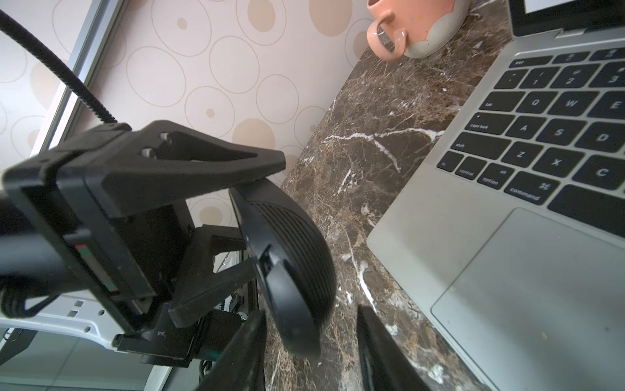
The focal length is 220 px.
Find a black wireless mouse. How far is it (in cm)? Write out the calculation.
Location: (291, 271)
Edges: (258, 279), (330, 255)
Size in the image = √((330 − 258)² + (279 − 255)²) = 76 px
Actual size ≈ 3.0 cm
Depth = focal length × actual size / size in the image = 220 × 3.0 / 76 = 8.7 cm
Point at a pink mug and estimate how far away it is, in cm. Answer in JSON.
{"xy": [405, 30], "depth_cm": 25.9}
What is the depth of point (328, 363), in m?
0.207
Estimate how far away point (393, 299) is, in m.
0.184
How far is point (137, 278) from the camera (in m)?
0.106
